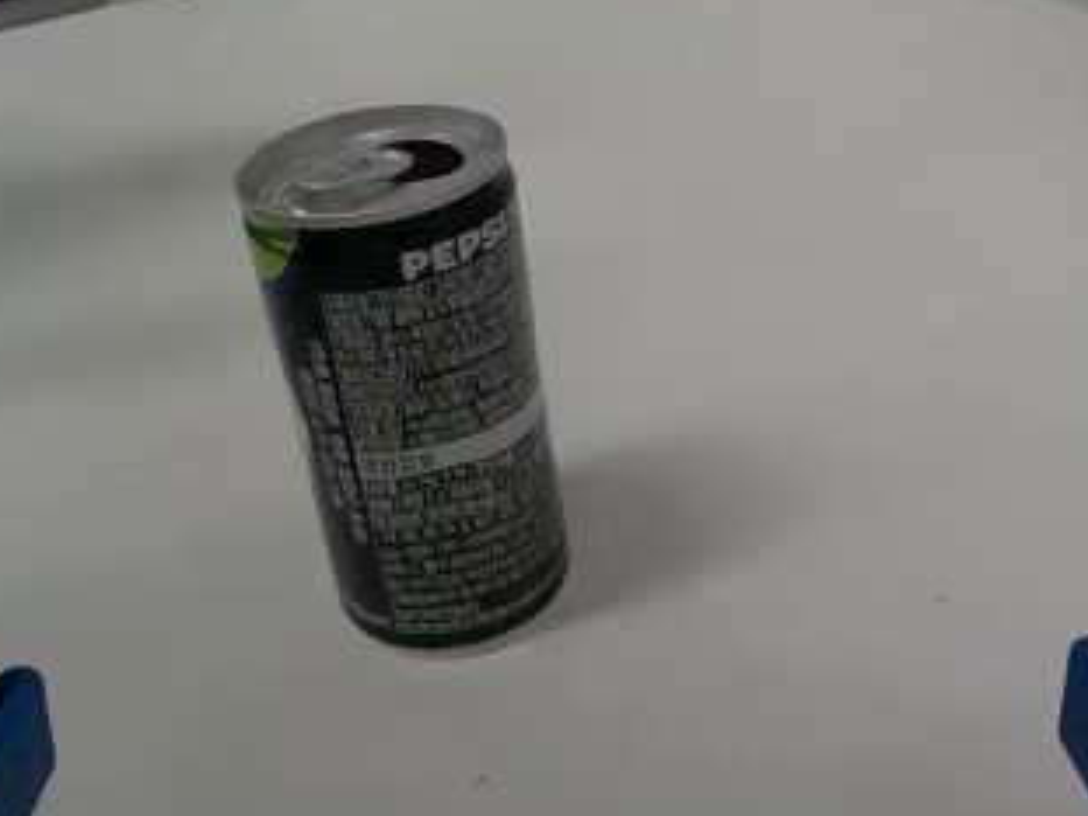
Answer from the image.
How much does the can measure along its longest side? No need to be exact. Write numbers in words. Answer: Eleven centimetres
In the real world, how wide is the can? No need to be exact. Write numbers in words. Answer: Five centimetres
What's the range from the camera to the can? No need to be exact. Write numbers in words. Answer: Twenty-six centimetres
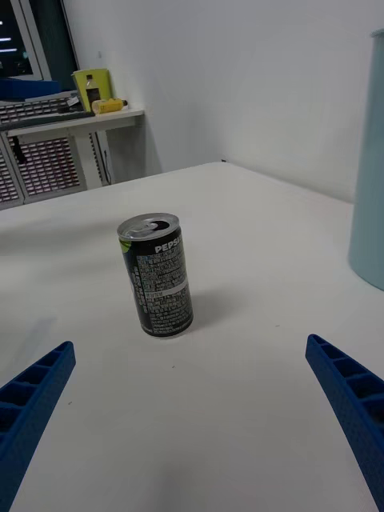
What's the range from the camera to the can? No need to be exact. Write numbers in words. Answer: Twenty-six centimetres
